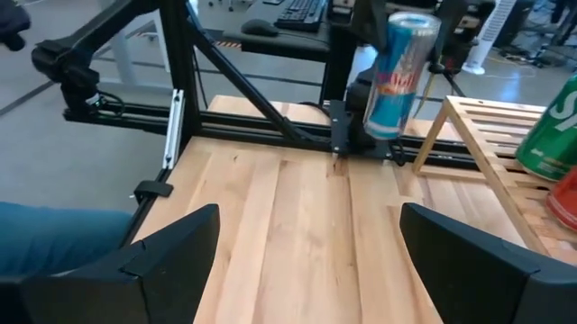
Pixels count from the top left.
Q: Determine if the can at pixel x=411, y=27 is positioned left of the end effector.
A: no
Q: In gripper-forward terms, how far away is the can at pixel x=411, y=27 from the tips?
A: about 8.9 inches
